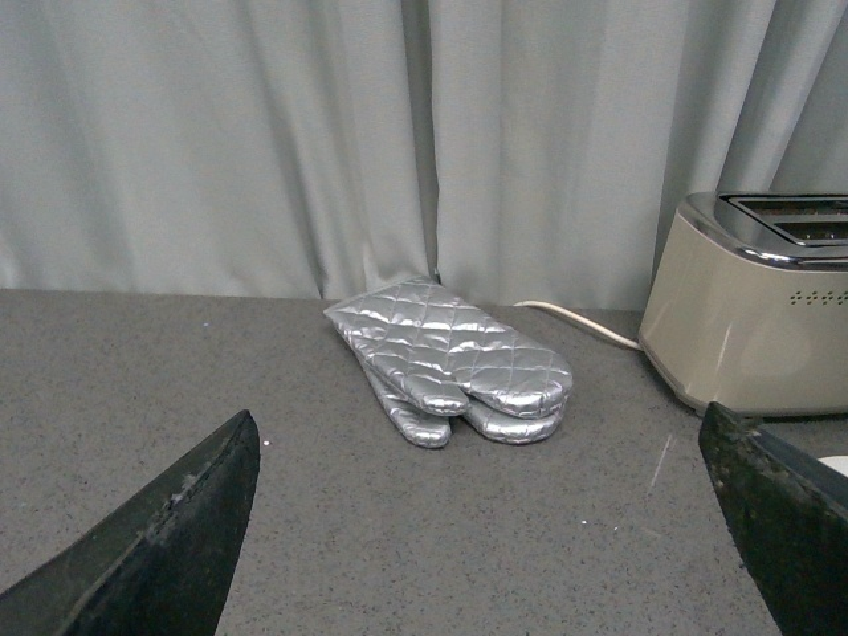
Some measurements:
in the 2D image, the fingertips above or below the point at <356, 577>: above
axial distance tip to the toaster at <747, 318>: 0.31m
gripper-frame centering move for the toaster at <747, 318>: right: 0.27m / down: 0.15m
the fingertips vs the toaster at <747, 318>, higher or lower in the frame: lower
